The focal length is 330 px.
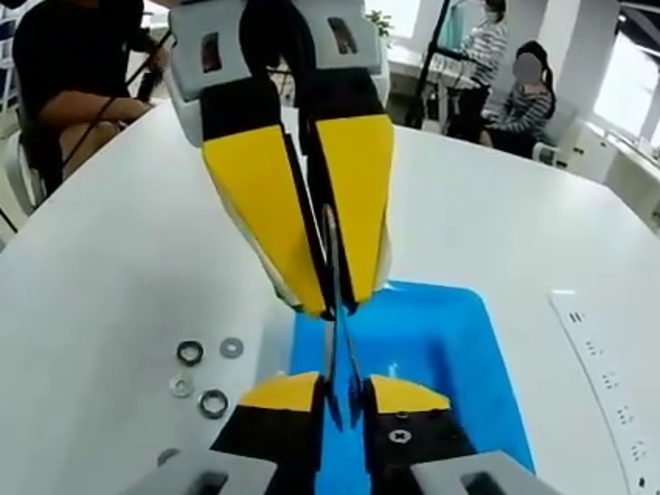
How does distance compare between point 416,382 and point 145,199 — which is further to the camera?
point 145,199

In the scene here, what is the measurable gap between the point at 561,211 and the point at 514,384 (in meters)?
0.404

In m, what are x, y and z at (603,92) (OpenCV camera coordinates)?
(3.746, -2.085, 2.941)

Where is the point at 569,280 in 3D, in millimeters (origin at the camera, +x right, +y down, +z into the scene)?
(289, 44, 321)

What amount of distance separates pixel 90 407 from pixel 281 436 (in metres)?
0.163

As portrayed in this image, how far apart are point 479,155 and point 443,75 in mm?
1508

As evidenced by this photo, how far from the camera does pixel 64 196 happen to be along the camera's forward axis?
0.282 metres

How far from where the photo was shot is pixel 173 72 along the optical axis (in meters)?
0.088

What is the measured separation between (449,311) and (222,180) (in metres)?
0.186

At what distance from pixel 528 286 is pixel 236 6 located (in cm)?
34.9

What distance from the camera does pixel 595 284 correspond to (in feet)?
1.056

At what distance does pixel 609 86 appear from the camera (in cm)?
286.4

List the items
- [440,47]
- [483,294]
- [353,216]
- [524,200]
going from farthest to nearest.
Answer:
[440,47], [524,200], [483,294], [353,216]

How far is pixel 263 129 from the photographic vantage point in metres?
0.076

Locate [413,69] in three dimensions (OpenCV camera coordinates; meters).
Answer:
(0.501, -1.080, 1.731)

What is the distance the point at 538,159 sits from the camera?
1.601 m

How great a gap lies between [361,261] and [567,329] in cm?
30.5

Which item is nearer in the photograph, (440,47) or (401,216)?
(401,216)

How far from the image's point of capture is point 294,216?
0.234ft

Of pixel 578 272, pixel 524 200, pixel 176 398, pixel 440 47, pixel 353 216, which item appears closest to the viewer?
pixel 353 216

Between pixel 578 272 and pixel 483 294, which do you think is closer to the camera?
pixel 483 294

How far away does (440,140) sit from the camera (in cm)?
60.5

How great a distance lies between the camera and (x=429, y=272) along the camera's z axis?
0.972ft
